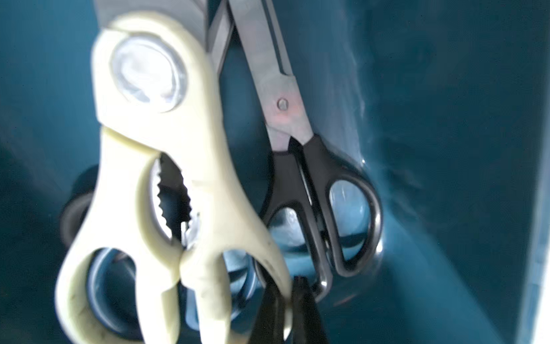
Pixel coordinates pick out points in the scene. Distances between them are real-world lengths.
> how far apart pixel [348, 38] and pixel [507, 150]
roughly 6.5 cm
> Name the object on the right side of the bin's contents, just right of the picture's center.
Black-handled scissors
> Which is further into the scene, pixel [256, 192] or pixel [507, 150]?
pixel [256, 192]
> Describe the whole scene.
A wrist or gripper camera looks down into a blue container holding several cutting tools. Large cream-handled shears lie on the left, close to the camera and a bit blurry, with black-handled scissors to their right and other dark and bluish handles partly hidden underneath. Dark tips, probably the gripper's, poke in from the bottom edge.
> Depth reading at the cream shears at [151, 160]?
roughly 7.0 cm
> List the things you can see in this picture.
Cream-handled shears, black-handled scissors, at least one more dark-handled item partly hidden beneath the shears, and a blue container holding them, with dark gripper tips at the bottom edge.
